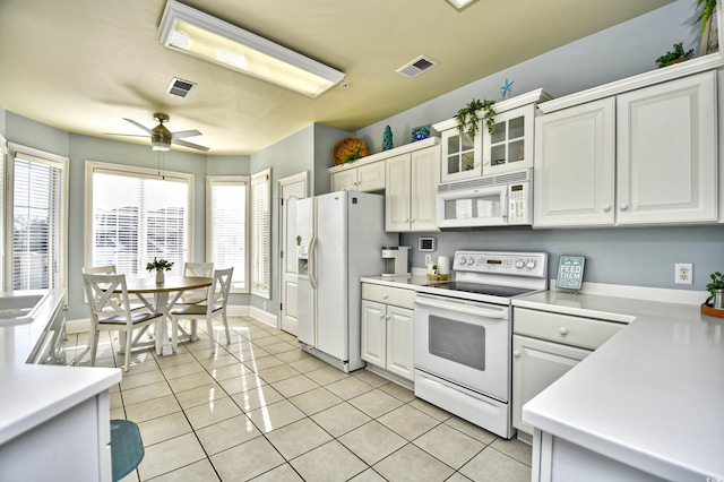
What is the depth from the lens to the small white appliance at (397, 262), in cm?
346.3
